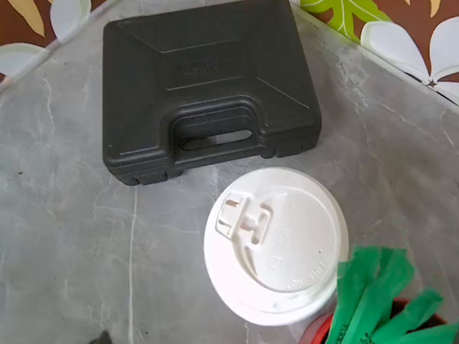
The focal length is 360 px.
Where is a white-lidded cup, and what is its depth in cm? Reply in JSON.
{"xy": [276, 245], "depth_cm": 21.3}
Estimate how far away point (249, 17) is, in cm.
43.5
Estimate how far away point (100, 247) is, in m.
0.39
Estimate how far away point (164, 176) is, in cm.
40.0
